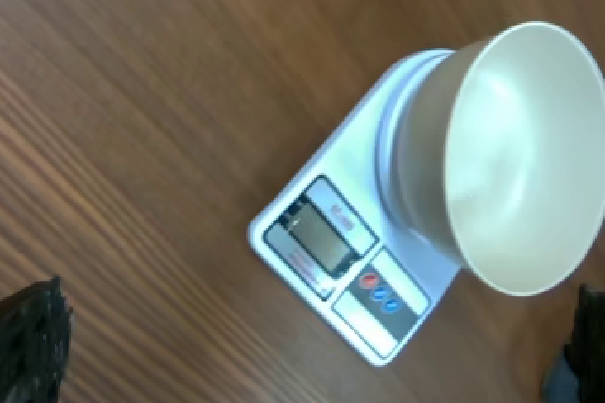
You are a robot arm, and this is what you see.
What forward distance along the approach axis separates the fingertips from the scale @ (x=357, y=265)?

21.1 cm

Could you work out how far sideways the hand has to go to line up with the scale?

right: 2.0 cm

